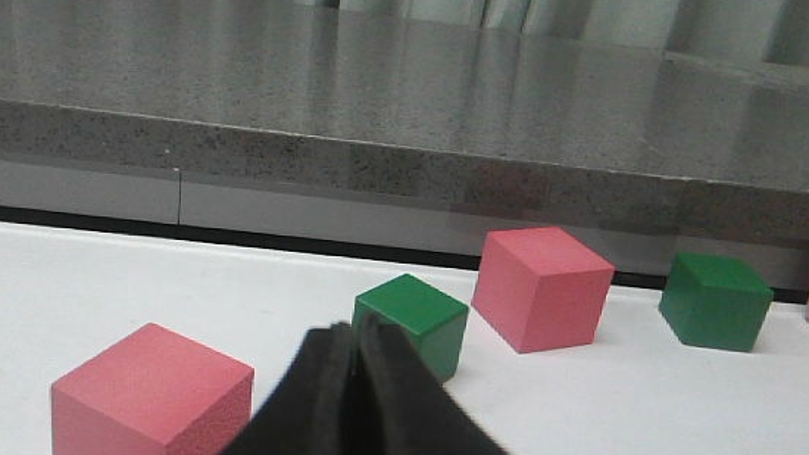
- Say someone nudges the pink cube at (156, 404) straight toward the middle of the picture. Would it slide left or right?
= right
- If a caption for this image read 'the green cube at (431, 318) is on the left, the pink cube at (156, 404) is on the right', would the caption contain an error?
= yes
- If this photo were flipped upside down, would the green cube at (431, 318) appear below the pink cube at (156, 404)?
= yes
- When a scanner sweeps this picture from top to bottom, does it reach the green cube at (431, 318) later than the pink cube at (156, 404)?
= no
